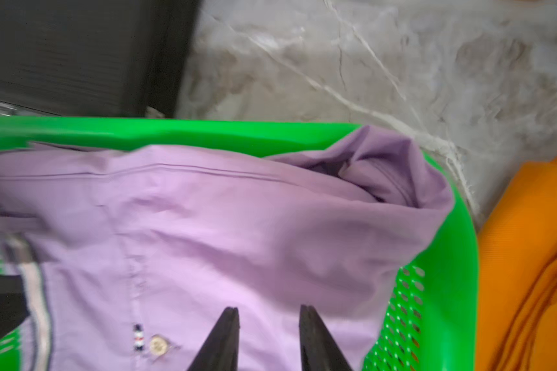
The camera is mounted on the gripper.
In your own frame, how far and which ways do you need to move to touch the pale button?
The pale button is 8.2 centimeters left, 7.3 centimeters down and 3.2 centimeters forward.
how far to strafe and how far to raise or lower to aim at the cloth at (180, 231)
5.8 centimeters left and 0.7 centimeters up.
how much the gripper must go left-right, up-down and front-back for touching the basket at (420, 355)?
The move is 8.0 centimeters right, 3.7 centimeters down and 0.6 centimeters forward.
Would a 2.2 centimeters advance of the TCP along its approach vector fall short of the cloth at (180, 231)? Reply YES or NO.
YES
